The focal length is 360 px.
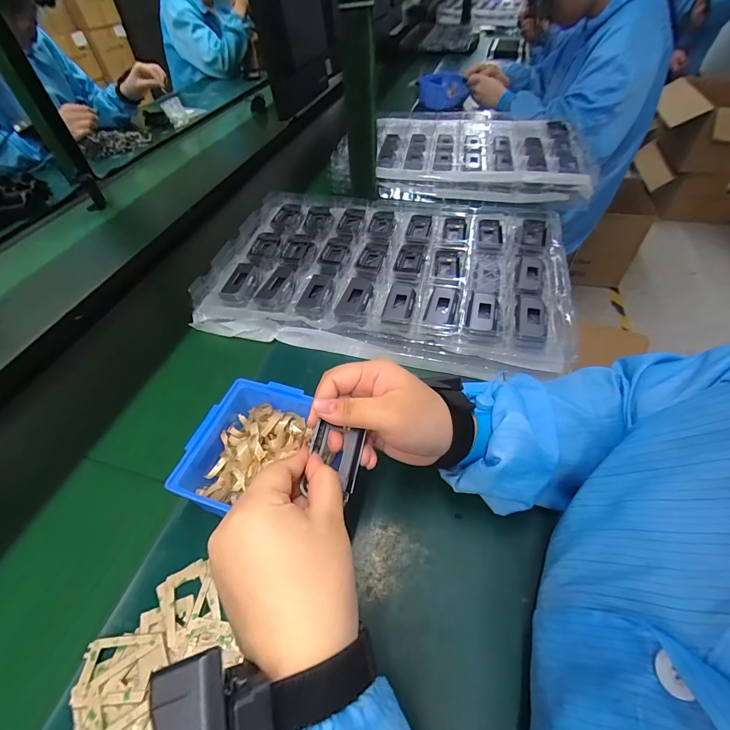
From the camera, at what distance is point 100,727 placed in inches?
9.51

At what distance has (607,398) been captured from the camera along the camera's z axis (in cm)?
33.5

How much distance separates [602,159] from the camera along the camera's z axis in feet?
2.762

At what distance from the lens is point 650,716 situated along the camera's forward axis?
166 millimetres

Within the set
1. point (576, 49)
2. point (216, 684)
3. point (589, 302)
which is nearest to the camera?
point (216, 684)

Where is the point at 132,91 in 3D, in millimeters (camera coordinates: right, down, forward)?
(-695, -817, 1071)

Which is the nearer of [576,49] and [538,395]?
[538,395]

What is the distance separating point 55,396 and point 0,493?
0.171 metres

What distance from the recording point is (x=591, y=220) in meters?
1.039

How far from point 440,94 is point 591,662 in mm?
1273

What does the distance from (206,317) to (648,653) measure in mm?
540

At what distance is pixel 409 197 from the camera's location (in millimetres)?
717

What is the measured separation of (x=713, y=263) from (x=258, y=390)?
6.692ft

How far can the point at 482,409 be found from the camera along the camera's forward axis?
0.971 ft

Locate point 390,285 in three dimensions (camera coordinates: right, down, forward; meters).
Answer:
(0.036, -0.114, 0.511)

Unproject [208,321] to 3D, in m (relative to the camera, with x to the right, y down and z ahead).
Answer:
(-0.223, -0.062, 0.511)

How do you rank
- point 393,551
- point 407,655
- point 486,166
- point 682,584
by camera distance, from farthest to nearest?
point 486,166
point 393,551
point 407,655
point 682,584

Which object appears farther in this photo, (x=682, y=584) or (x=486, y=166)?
(x=486, y=166)

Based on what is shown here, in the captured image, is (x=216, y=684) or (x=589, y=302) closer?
(x=216, y=684)

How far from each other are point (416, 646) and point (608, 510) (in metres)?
0.177

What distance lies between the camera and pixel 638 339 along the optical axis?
977 millimetres

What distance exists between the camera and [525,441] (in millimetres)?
278

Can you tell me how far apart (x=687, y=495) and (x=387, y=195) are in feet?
2.217
